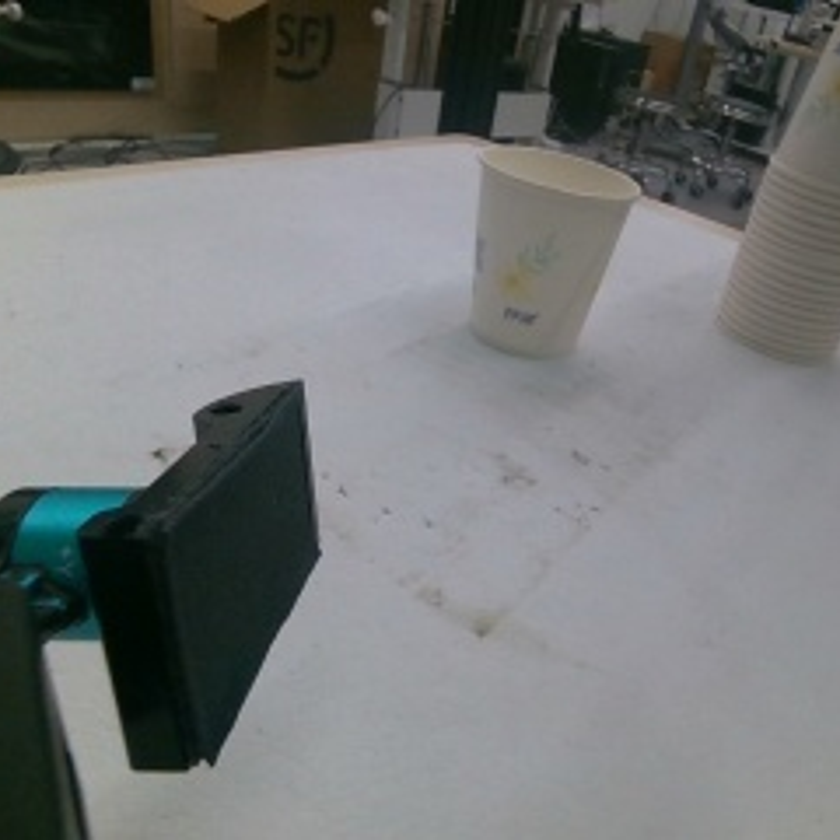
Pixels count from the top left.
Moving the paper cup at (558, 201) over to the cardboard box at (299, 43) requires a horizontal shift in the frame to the left.
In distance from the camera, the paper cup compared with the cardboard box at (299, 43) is closer.
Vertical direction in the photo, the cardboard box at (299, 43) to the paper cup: down.
